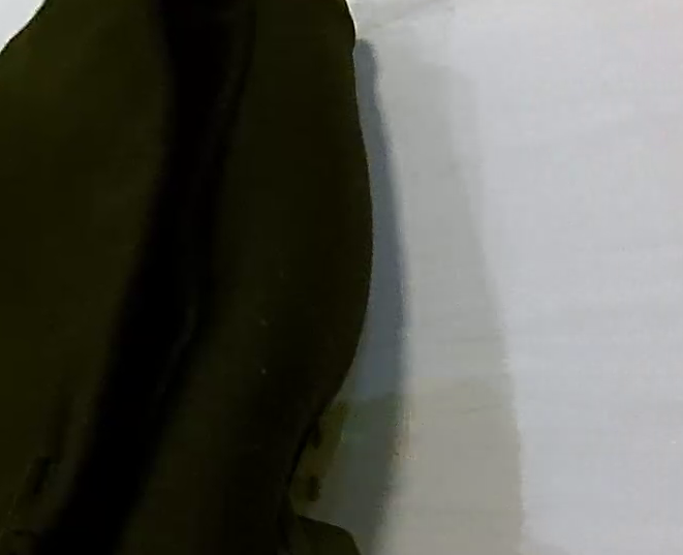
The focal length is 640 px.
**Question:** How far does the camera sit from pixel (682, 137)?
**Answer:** approx. 11.2 centimeters

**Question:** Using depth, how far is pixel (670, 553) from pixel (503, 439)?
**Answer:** approx. 3.9 centimeters

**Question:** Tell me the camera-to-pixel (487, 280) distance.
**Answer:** approx. 12.6 centimeters

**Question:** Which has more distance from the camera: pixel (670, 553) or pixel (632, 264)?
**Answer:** pixel (632, 264)

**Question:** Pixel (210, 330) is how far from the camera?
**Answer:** approx. 11.2 centimeters

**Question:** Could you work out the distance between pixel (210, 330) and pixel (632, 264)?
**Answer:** approx. 8.0 centimeters

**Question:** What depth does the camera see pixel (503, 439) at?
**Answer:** approx. 11.3 centimeters

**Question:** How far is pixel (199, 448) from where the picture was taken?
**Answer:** approx. 10.2 centimeters

